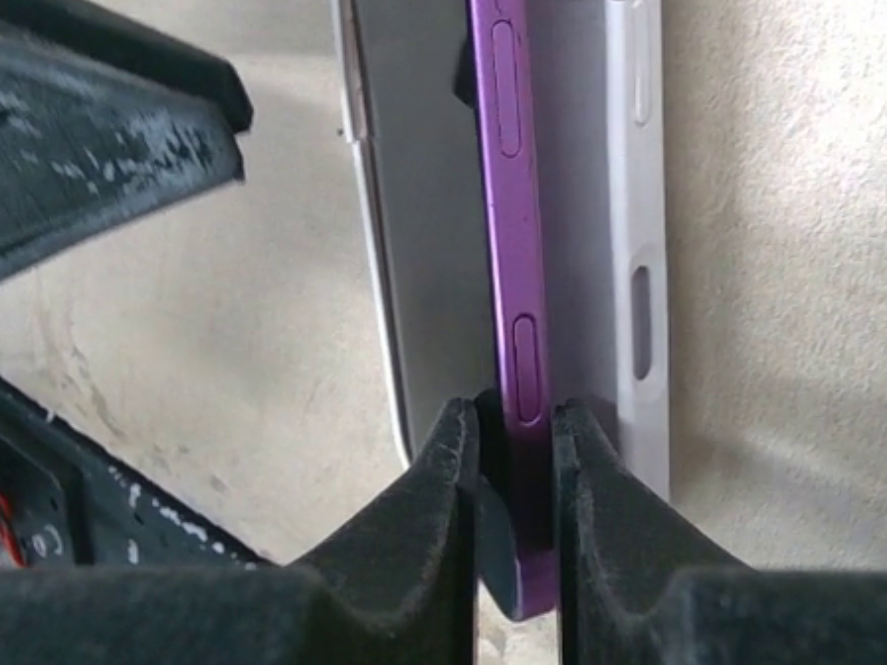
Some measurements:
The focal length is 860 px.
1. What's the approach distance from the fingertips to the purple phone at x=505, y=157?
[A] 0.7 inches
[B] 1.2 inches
[A] 0.7 inches
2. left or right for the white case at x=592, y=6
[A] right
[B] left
[A] right
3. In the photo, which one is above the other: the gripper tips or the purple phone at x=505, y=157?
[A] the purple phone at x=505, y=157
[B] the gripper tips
[A] the purple phone at x=505, y=157
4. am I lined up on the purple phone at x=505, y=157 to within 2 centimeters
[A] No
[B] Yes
[A] No
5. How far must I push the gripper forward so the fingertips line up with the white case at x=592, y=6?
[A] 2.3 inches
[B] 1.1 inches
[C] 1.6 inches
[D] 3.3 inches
[C] 1.6 inches
